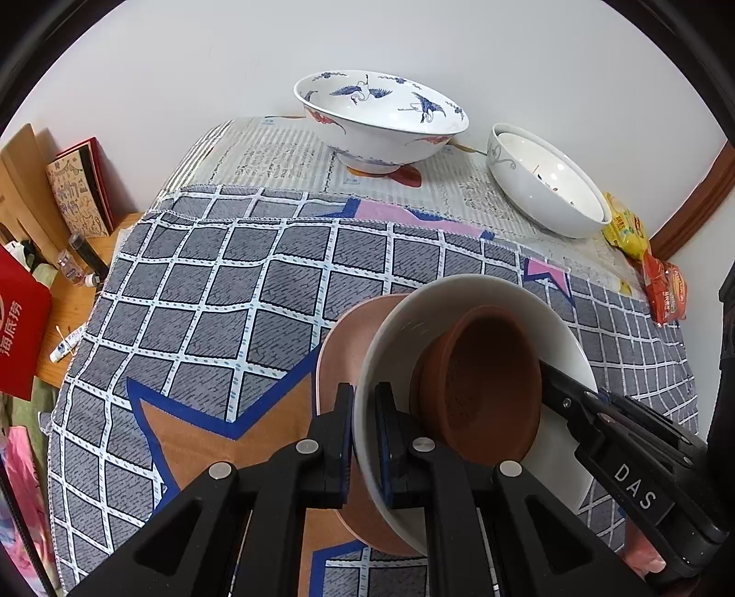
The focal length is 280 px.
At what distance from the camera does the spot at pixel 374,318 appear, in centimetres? 15.3
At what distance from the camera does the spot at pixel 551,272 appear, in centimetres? 24.8
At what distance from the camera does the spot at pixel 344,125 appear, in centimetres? 19.0
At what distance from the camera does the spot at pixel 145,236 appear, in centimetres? 18.8
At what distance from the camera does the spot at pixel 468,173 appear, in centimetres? 31.5
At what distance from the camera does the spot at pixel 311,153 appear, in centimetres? 27.5
